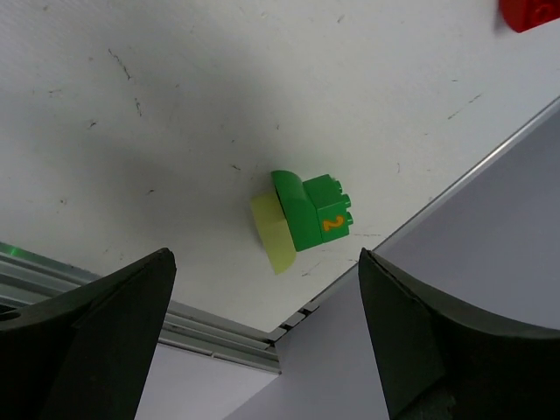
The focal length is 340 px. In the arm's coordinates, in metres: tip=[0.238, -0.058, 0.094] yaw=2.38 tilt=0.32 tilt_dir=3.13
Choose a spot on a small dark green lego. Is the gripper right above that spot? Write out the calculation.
Small dark green lego: at (316, 205)
Going straight down, the gripper lands at: (237, 156)
Gap right in the picture ≈ 0.045 m
Gap up in the picture ≈ -0.025 m
Picture right, in the arm's axes = (cos(yaw), sin(yaw)) = (cos(2.38), sin(2.38)) = (-0.724, 0.690)
Picture up, in the arm's axes = (-sin(yaw), cos(yaw)) = (-0.690, -0.724)
Move = gap right × picture right + gap up × picture up = 0.045 × (-0.724, 0.690) + (-0.025) × (-0.690, -0.724) = (-0.015, 0.049) m
Goal = tip + move = (0.238, -0.058) + (-0.015, 0.049) = (0.223, -0.009) m
Distance to move = √((-0.015)² + 0.049²) = 0.051 m
Lined up (within 0.02 m)? 0.051 ≥ 0.02, so no
